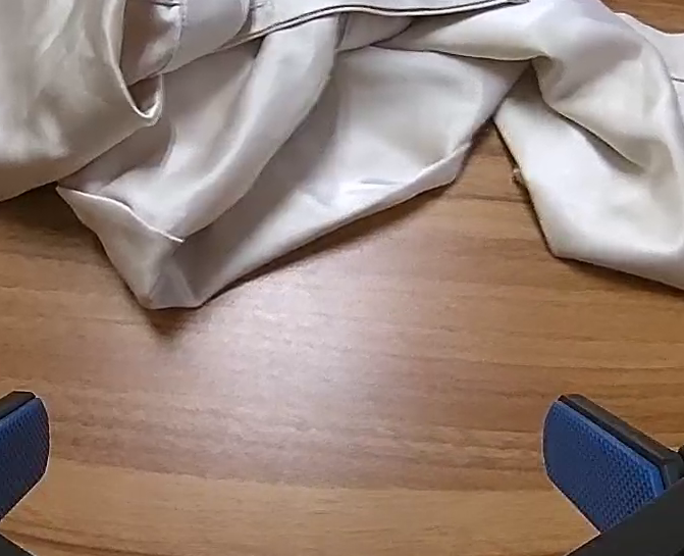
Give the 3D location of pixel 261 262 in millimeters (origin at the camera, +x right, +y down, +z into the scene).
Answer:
(-31, -6, 296)

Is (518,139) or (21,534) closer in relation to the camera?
(21,534)

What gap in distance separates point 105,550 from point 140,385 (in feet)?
0.214

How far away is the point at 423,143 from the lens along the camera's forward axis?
0.314 m

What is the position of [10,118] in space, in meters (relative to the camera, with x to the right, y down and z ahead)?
(-0.132, -0.061, 0.280)

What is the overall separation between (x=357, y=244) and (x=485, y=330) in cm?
6.1

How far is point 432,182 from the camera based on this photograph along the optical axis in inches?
12.17

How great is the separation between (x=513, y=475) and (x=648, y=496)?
180 millimetres

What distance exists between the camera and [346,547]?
26.5 cm

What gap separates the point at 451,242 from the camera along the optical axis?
0.306m

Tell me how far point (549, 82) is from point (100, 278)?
0.201 metres

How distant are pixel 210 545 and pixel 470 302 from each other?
13.5cm

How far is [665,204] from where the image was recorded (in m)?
0.283

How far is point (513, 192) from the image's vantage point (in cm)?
31.3

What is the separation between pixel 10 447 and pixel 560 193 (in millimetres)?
235

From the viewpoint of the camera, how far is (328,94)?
12.17 inches

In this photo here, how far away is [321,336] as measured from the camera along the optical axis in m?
0.292

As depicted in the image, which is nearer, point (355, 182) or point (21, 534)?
point (21, 534)

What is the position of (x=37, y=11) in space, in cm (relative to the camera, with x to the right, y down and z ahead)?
(-12.5, -10.7, 28.2)

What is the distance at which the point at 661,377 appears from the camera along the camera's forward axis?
0.941ft
